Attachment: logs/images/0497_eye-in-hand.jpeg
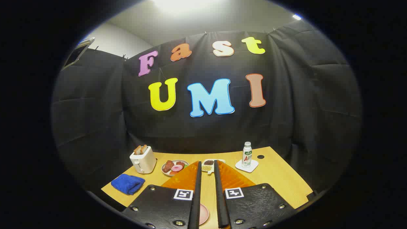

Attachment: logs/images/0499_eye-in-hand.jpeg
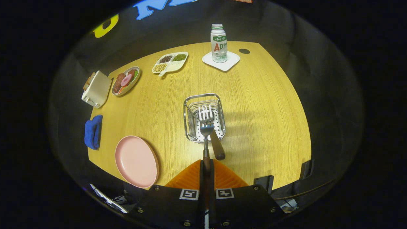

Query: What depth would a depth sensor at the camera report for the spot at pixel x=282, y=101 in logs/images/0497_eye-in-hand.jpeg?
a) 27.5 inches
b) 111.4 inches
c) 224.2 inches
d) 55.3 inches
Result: a) 27.5 inches
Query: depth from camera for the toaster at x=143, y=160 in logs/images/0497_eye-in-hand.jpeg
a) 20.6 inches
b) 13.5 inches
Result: a) 20.6 inches
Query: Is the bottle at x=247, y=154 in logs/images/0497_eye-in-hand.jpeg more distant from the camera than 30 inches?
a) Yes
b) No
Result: b) No
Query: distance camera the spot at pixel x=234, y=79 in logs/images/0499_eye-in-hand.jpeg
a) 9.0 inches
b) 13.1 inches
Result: b) 13.1 inches
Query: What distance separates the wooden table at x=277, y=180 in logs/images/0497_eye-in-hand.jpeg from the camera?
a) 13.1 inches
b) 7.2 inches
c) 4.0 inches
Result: a) 13.1 inches
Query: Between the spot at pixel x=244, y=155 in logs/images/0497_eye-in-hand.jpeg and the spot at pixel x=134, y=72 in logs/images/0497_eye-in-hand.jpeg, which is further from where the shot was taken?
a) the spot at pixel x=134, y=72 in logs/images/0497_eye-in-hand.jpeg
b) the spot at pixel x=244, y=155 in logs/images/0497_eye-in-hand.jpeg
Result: a) the spot at pixel x=134, y=72 in logs/images/0497_eye-in-hand.jpeg
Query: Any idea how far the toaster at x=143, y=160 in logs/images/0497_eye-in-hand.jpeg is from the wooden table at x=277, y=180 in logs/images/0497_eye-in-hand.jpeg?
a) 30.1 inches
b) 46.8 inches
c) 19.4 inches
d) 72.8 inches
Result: a) 30.1 inches
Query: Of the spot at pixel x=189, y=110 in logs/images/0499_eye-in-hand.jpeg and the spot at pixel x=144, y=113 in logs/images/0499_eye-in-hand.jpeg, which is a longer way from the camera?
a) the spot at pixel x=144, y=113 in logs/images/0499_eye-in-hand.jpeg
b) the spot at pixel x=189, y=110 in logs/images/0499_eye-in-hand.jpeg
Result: a) the spot at pixel x=144, y=113 in logs/images/0499_eye-in-hand.jpeg
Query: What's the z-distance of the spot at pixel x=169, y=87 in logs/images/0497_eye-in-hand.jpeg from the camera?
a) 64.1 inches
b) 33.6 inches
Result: b) 33.6 inches
